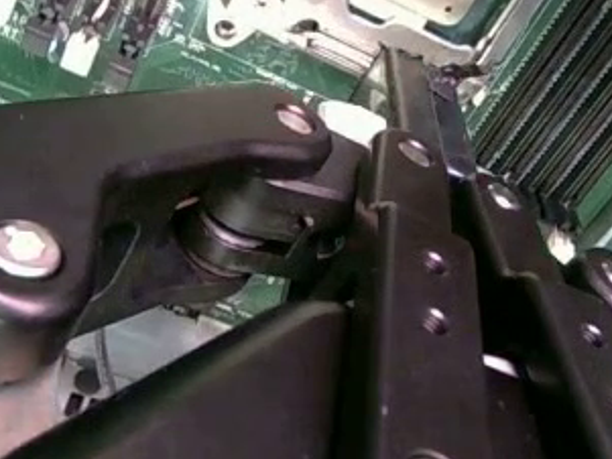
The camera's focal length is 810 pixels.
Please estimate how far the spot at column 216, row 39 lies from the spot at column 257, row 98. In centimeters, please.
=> about 9.5 cm
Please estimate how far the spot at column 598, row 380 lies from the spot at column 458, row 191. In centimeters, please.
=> about 4.5 cm
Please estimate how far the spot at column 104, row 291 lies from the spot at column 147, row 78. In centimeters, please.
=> about 12.5 cm
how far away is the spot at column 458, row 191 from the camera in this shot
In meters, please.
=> about 0.124 m
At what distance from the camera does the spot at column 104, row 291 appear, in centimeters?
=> about 9.7 cm
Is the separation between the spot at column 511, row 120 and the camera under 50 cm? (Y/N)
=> Y
